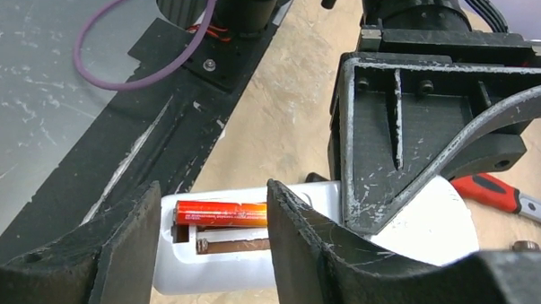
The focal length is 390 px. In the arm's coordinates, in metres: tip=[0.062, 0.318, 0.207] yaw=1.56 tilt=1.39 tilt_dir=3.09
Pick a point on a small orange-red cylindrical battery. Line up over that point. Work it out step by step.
Small orange-red cylindrical battery: at (199, 213)
Spot straight below the gripper: (204, 206)
Error right in the image ≈ -0.002 m
Error up in the image ≈ -0.003 m
Image right, in the arm's axes = (cos(yaw), sin(yaw)) = (cos(1.56), sin(1.56)) = (0.011, 1.000)
Image up, in the arm's axes = (-sin(yaw), cos(yaw)) = (-1.000, 0.011)
Move = error right · image right + error up · image up = -0.002 · (0.011, 1.000) + (-0.003) · (-1.000, 0.011) = (0.003, -0.002) m
Target = tip + move = (0.062, 0.318) + (0.003, -0.002) = (0.065, 0.316) m
Length of the move = √(0.003² + (-0.002)²) = 0.004 m
Lined up to begin with (within 0.02 m)? 0.004 < 0.02, so yes
